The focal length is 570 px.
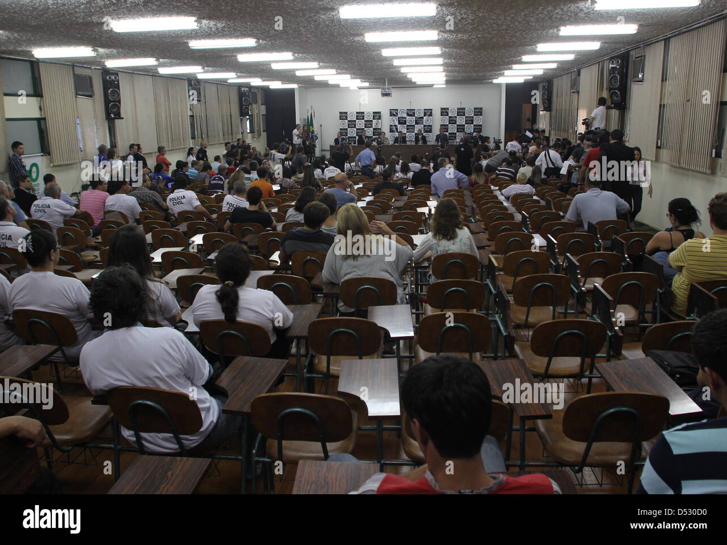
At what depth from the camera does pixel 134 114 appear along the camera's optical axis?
15.9 metres

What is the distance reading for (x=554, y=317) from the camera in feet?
14.7

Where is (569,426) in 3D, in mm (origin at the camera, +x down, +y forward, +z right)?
(668, 2459, 894)

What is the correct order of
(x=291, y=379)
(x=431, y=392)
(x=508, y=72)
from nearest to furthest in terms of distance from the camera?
1. (x=431, y=392)
2. (x=291, y=379)
3. (x=508, y=72)

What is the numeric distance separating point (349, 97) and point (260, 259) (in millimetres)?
22564

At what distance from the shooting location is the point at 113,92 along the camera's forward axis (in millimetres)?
14368

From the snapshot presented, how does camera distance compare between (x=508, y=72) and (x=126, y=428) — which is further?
(x=508, y=72)

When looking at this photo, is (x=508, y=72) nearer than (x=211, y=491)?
No

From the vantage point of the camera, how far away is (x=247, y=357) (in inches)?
120

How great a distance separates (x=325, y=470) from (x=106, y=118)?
49.4 feet

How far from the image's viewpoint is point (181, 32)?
8.50m

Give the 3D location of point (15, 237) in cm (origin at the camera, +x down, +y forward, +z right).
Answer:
(-35, 573, -350)

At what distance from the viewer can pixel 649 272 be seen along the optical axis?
14.5ft

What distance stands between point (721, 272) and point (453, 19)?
17.4ft

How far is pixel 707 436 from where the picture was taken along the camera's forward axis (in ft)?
5.04

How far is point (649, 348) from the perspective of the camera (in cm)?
320

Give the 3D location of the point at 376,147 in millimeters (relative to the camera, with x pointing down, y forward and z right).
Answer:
(-4423, 20171, 467)

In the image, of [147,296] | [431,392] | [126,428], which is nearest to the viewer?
[431,392]

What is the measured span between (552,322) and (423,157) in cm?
2034

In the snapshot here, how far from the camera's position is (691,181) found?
9361 mm

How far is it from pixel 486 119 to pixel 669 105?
15716mm
